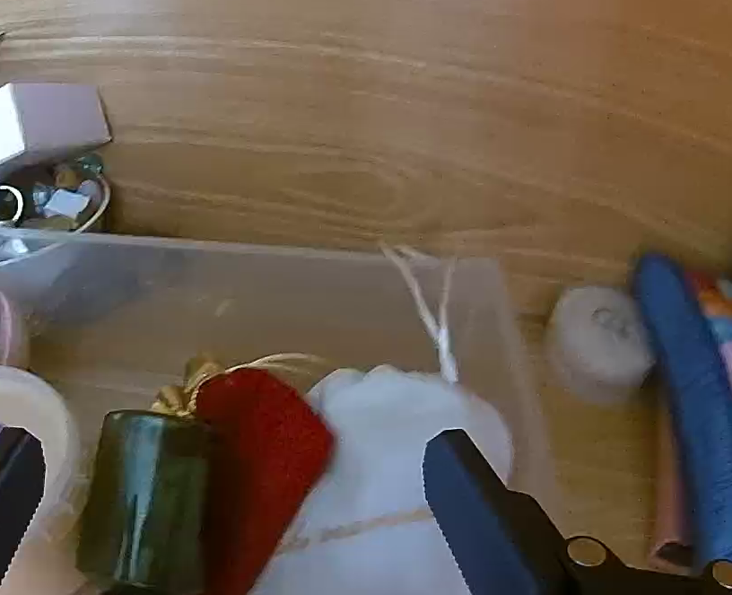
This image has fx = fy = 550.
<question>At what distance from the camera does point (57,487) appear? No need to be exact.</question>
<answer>121 mm.</answer>
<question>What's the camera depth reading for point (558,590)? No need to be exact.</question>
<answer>70 mm.</answer>
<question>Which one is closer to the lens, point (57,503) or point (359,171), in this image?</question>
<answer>Point (57,503).</answer>
